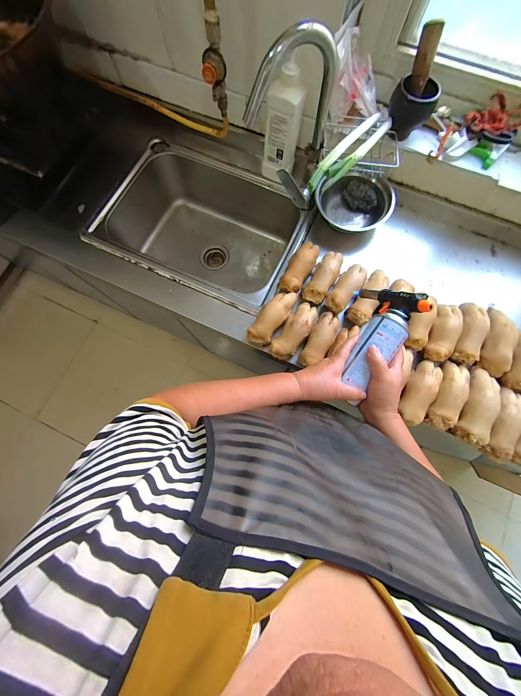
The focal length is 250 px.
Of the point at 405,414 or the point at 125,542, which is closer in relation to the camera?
the point at 125,542

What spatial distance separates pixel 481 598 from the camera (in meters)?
0.187

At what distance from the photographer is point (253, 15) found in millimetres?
533

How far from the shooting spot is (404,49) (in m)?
0.580

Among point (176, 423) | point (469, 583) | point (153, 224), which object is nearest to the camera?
point (469, 583)

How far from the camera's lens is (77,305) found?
1353mm

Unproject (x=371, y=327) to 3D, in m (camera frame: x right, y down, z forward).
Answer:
(0.192, -0.035, 0.435)

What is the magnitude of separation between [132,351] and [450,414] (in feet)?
4.609

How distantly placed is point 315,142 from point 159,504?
73.5cm

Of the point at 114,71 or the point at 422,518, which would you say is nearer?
the point at 422,518

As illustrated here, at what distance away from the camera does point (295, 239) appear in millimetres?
725

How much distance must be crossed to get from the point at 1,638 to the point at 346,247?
89.5 centimetres

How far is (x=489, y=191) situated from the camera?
644 mm

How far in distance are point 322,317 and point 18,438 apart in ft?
5.466

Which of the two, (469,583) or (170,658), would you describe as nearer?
(170,658)

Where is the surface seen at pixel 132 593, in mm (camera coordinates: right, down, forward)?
(-69, 133, 137)

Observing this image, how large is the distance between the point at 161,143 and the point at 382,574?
1.092m

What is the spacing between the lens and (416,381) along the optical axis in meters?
0.580

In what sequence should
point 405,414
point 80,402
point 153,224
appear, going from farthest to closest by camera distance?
point 80,402 > point 153,224 > point 405,414

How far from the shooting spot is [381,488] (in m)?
0.255

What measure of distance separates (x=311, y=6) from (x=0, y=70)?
0.601 metres

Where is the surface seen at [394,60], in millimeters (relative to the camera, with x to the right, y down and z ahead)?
(318, -682, 599)

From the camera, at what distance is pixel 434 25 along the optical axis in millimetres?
493
